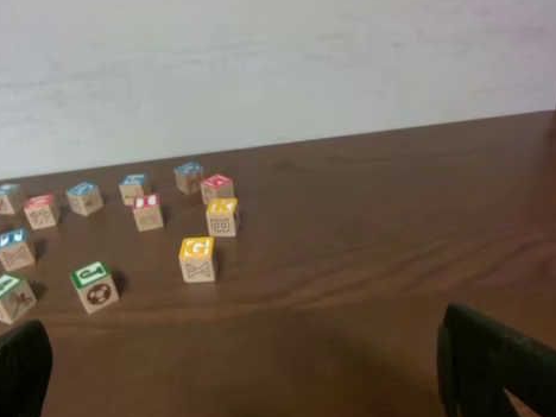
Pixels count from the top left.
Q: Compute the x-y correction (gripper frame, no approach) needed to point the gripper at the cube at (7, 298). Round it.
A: To center the cube at (7, 298) on the tool axis, the gripper moves 0.20 m to the left and 0.14 m down.
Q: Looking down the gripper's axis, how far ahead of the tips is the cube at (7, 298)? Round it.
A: I'd say 0.20 m.
